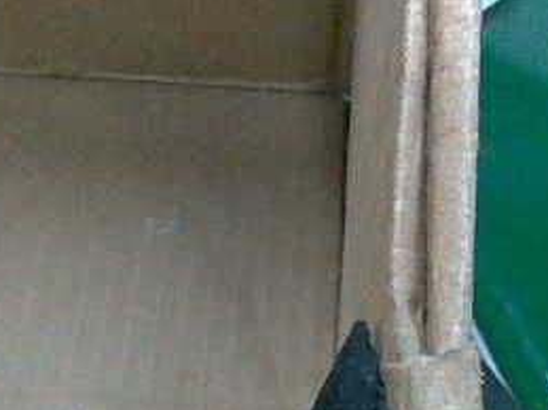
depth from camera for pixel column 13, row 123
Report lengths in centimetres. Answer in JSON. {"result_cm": 30.7}
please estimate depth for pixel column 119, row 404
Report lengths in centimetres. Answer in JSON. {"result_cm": 25.9}
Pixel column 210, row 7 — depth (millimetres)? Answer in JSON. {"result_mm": 267}
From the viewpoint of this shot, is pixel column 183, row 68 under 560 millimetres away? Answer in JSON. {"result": true}
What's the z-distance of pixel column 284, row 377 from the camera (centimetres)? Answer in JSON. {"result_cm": 26.1}
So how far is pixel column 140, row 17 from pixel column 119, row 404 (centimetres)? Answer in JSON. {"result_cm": 12.2}
